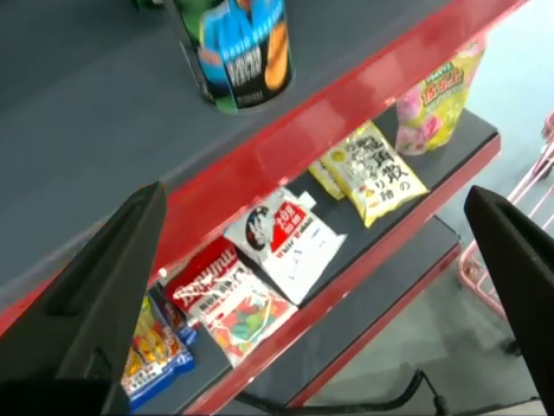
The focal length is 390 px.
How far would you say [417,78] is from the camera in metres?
0.301

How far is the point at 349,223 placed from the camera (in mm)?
658

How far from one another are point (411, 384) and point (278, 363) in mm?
336

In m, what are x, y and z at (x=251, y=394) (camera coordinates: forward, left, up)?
(0.906, 0.058, -0.443)

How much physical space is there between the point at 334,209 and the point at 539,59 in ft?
4.306

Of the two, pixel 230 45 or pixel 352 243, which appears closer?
pixel 230 45

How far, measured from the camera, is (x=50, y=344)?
0.232ft

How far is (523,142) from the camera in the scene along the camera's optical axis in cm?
128.1

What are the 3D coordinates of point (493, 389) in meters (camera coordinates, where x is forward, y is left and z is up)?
(0.925, -0.538, -0.451)

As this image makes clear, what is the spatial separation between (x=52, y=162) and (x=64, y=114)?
4.3 centimetres

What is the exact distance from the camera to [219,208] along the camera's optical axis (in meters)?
0.246

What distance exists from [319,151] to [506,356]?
0.972m

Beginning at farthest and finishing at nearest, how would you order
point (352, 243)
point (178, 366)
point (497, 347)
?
point (497, 347), point (352, 243), point (178, 366)

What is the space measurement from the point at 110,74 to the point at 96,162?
0.270 ft

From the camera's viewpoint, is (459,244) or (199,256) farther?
(459,244)

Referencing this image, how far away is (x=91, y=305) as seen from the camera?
0.260ft

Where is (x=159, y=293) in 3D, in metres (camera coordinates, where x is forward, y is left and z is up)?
(0.613, 0.184, -0.136)

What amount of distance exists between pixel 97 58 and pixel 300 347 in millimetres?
811

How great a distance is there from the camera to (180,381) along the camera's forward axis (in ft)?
1.856

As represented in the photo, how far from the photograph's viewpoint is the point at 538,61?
4.722 ft

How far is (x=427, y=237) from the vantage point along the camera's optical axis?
102.4cm

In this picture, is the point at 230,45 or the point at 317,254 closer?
the point at 230,45

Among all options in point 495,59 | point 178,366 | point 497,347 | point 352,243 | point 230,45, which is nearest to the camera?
point 230,45
